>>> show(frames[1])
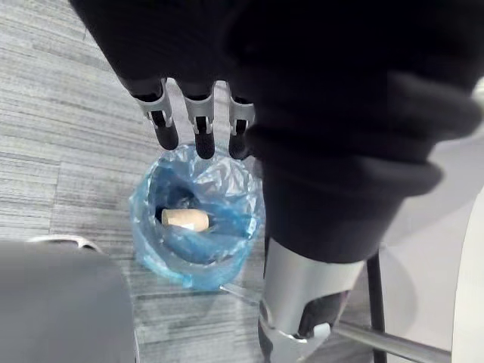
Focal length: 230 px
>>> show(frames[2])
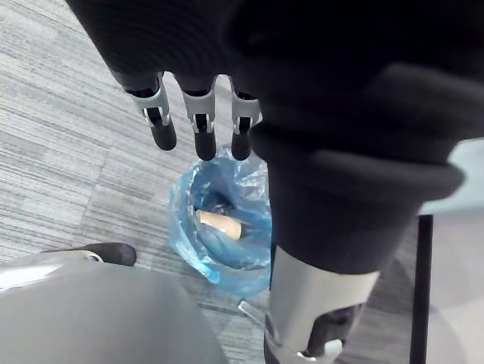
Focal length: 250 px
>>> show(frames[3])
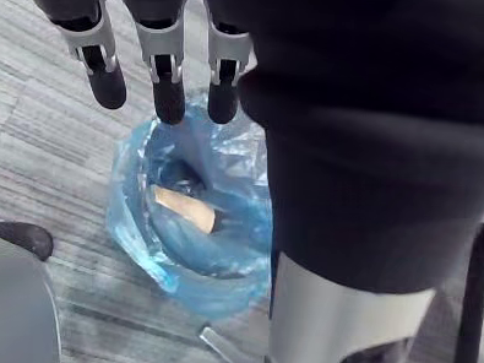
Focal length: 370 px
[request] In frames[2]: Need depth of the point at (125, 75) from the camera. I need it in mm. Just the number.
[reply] 87
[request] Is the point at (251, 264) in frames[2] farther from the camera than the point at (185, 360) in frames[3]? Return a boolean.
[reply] false
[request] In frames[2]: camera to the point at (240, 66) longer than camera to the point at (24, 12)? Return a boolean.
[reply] false
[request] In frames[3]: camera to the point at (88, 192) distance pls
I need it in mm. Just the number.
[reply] 557
